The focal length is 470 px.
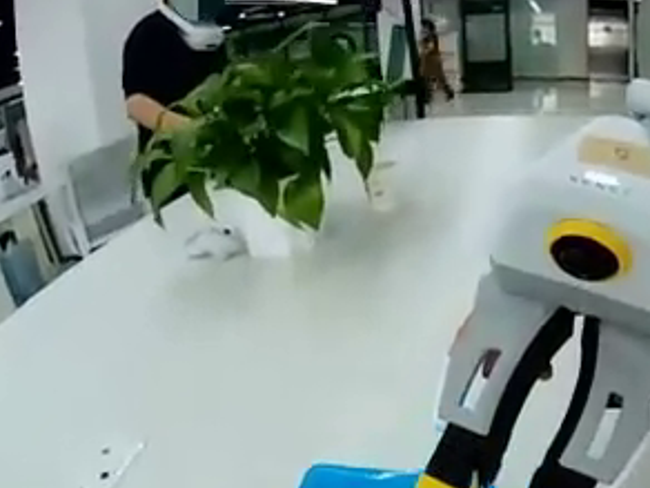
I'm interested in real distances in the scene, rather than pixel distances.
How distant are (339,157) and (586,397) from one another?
1.253 meters

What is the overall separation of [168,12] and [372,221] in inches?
43.31

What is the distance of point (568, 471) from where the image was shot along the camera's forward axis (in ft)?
0.429

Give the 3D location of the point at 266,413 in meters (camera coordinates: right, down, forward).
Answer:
(-0.061, 0.154, 0.420)

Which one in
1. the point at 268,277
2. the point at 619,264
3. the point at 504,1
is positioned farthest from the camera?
the point at 504,1

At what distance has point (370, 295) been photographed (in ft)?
1.914

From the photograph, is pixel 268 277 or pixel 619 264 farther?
pixel 268 277

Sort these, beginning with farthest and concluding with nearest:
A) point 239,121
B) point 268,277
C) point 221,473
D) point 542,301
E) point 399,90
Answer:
1. point 399,90
2. point 268,277
3. point 239,121
4. point 221,473
5. point 542,301

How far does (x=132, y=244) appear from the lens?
1020mm

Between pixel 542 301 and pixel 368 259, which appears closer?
pixel 542 301

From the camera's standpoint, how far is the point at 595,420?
0.136 meters

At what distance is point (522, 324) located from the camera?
0.557 feet

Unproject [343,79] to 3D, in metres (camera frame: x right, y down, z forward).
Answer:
(0.017, -0.237, 0.653)

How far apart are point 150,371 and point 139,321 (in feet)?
0.484

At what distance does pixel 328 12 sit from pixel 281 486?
637.9 centimetres

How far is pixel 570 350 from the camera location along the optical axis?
0.397 m

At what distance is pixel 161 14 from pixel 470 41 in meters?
5.486

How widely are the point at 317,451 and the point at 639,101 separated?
342mm

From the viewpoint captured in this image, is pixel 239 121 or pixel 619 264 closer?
pixel 619 264

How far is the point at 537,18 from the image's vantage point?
5305 millimetres

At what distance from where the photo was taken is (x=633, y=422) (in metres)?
0.130

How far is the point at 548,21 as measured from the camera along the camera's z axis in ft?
17.214

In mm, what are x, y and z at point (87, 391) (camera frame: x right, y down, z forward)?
(-310, 167, 518)
